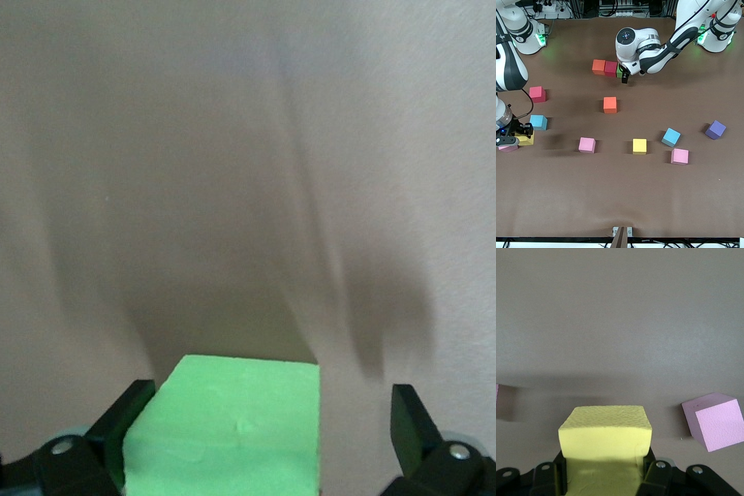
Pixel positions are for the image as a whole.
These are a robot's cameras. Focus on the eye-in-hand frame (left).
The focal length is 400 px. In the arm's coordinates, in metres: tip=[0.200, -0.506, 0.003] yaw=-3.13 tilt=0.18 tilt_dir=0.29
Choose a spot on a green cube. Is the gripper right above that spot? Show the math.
Green cube: pixel (224, 423)
Going straight down, the gripper lands at: (274, 403)
Gap right in the picture ≈ -0.008 m
Gap up in the picture ≈ 0.013 m (as if seen from straight overhead; perspective puts the point's pixel below the landing spot)
Picture right, in the arm's axes = (cos(yaw), sin(yaw)) = (cos(-3.13), sin(-3.13)) = (-1.000, -0.012)
Picture up, in the arm's axes = (-sin(yaw), cos(yaw)) = (0.012, -1.000)
Move = gap right × picture right + gap up × picture up = -0.008 × (-1.000, -0.012) + 0.013 × (0.012, -1.000) = (0.008, -0.013) m
Goal = tip + move = (0.200, -0.506) + (0.008, -0.013) = (0.208, -0.519) m
Distance to move = √(0.008² + (-0.013)²) = 0.015 m
Lined up (within 0.02 m)? 0.015 < 0.02, so yes
